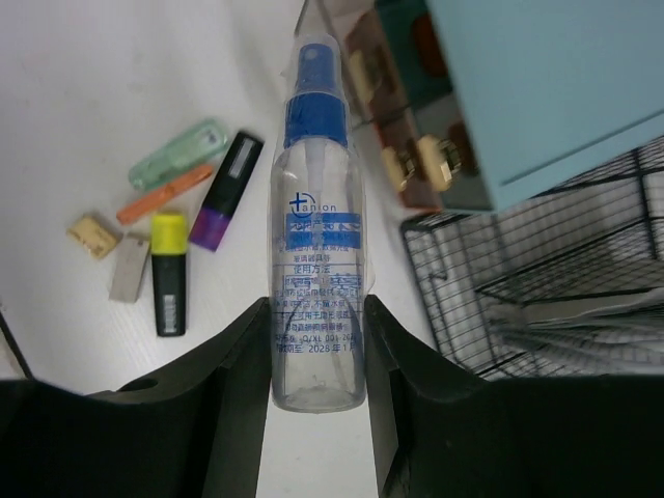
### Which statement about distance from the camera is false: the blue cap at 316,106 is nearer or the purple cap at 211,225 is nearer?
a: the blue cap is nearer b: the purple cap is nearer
b

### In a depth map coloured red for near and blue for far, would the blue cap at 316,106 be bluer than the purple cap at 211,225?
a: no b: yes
a

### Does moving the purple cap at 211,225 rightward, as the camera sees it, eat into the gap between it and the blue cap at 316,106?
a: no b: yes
b

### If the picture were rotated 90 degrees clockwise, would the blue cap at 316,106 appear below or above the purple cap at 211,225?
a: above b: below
b

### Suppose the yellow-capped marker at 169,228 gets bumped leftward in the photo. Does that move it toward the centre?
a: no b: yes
a

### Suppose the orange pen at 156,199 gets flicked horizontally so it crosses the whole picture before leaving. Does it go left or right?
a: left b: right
b

